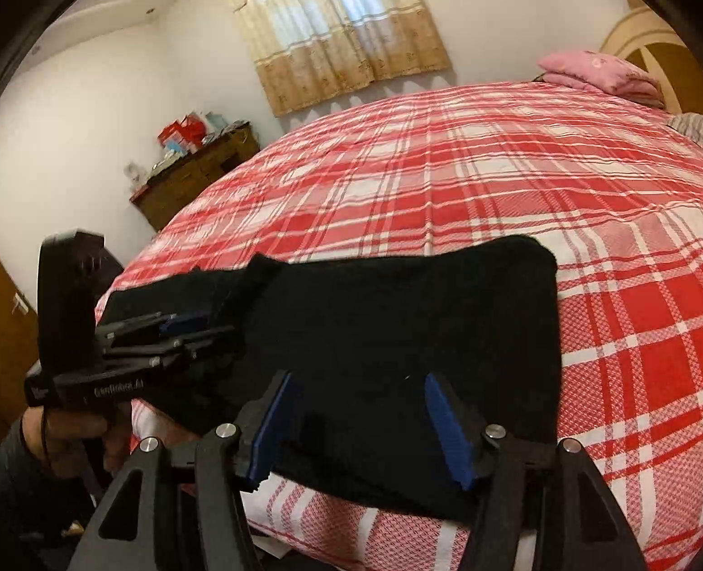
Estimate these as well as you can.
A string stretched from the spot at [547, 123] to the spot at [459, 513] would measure 56.2 cm.
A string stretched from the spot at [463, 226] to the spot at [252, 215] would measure 32.9 cm.
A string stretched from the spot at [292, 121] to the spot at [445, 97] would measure 184.7 cm.
